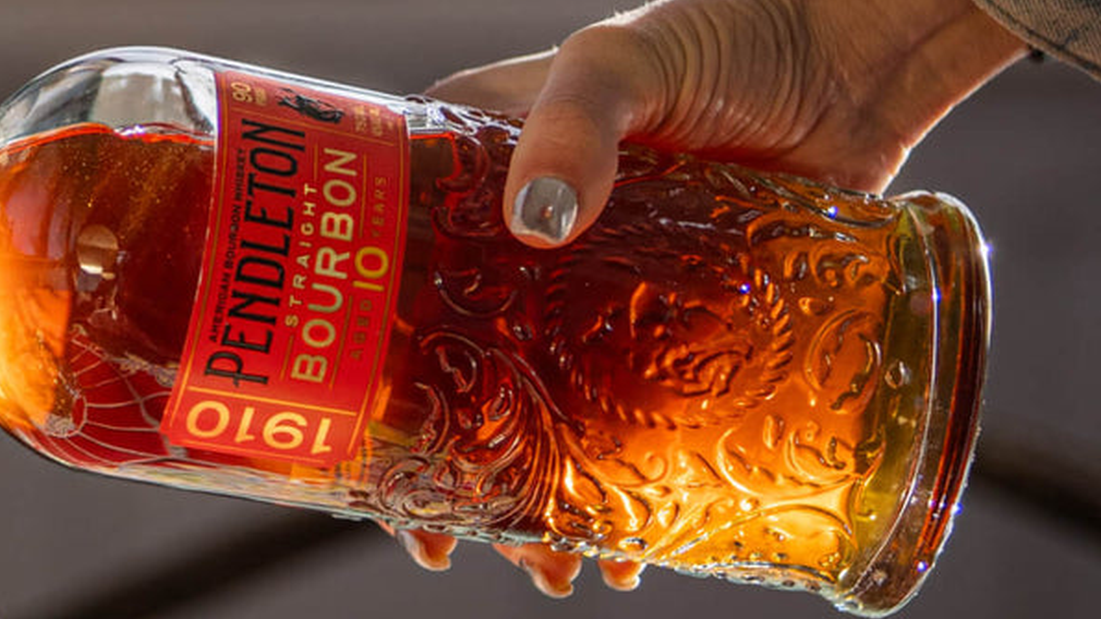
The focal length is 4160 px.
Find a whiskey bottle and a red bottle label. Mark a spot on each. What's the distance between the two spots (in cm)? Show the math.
Whiskey bottle: at (392, 315), depth ≈ 88.3 cm
Red bottle label: at (292, 274), depth ≈ 87.0 cm
Gap in the image plane ≈ 2.3 cm
Depth gap = 88.3 - 87.0 = 1.3 cm
Distance = √(gap in the image plane² + depth gap²) = √(2.3² + 1.3²) = 2.6 cm
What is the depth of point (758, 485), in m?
0.931
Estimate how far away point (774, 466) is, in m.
0.930
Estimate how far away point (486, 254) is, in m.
0.921
